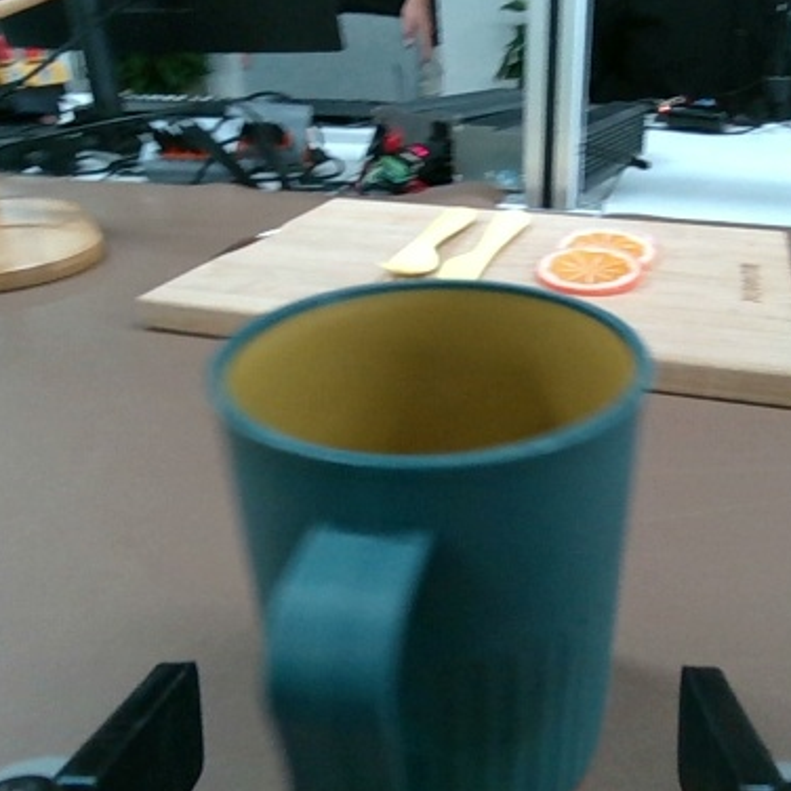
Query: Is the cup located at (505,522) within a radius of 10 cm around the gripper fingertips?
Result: Yes.
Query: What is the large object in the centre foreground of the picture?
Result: A teal mug
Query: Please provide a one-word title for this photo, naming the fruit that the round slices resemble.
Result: Orange
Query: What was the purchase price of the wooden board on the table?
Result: The price of the wooden board cannot be determined from the photo.
